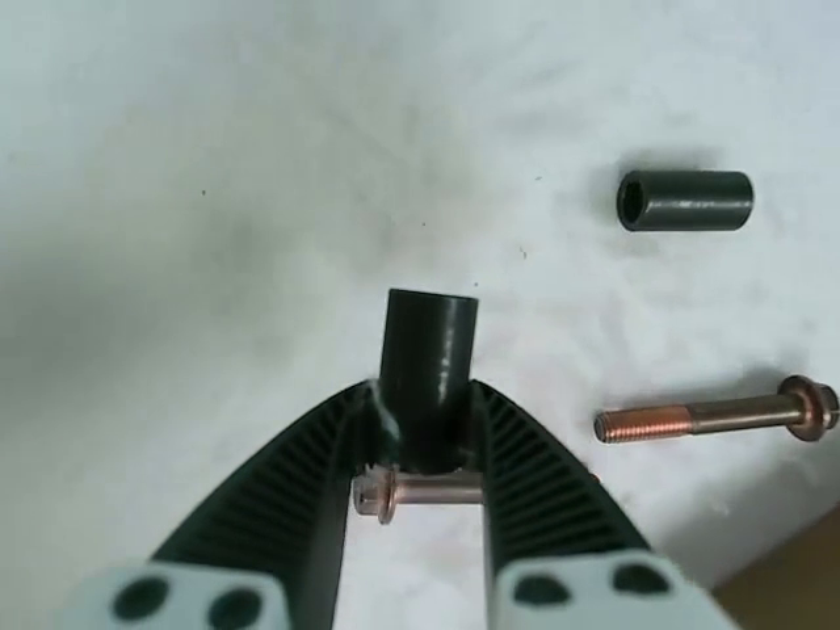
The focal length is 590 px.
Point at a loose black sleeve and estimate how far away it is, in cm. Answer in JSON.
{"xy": [684, 198], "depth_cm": 16.5}
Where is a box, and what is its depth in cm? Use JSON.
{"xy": [802, 578], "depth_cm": 17.8}
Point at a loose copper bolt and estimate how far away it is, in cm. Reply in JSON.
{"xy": [715, 416], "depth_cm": 17.5}
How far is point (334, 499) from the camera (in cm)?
10.3
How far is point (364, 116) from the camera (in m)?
0.166
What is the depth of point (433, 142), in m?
0.169
